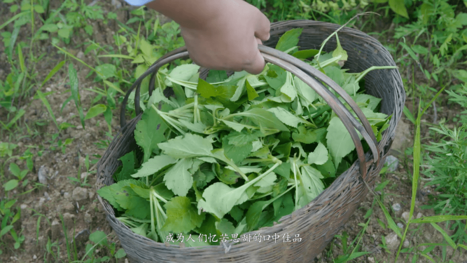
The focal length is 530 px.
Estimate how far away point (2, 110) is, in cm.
101.3
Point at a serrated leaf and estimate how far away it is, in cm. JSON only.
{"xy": [150, 132], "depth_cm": 74.4}
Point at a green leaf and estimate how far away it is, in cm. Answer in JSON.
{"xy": [224, 197], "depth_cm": 67.8}
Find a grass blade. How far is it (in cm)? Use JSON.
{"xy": [75, 91], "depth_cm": 85.3}
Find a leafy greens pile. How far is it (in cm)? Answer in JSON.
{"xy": [235, 147], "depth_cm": 70.0}
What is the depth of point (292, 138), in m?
0.74
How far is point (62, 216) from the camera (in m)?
0.87
